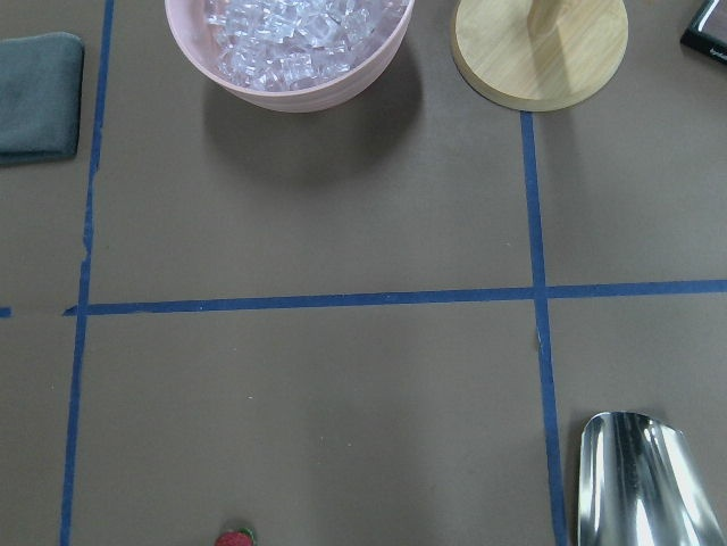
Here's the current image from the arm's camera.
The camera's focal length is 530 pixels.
[INFO] the surface at column 495, row 40 camera depth (m): 0.454
[INFO] depth of the surface at column 11, row 32 (m): 0.536
[INFO] direct distance the surface at column 298, row 486–the surface at column 92, row 444 (m): 0.184
[INFO] straight-line distance the surface at column 317, row 294 to the surface at column 535, row 96 (m): 0.249
[INFO] lens-to-surface at column 317, row 294 distance (m): 0.449
